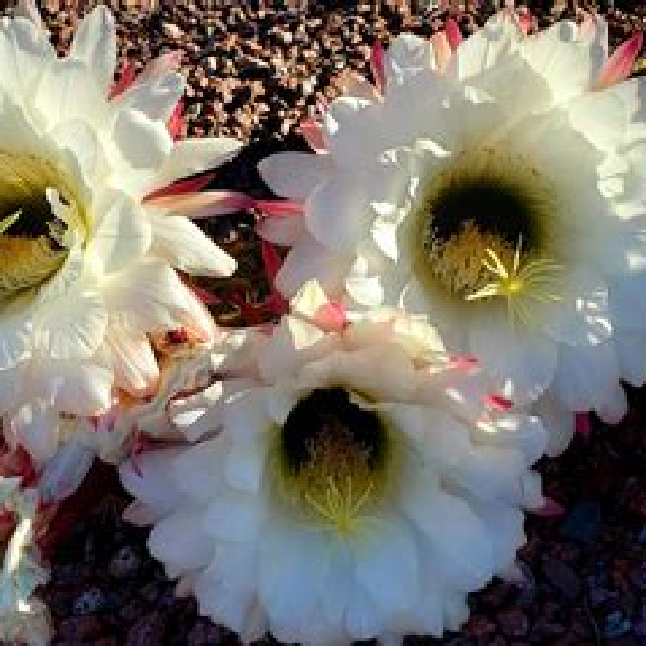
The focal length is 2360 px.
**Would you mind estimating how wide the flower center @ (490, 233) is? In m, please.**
0.058 m

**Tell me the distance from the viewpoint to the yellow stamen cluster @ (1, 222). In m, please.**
0.775 m

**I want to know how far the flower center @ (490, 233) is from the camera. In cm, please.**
79.4 cm

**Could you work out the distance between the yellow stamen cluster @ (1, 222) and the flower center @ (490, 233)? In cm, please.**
16.4 cm

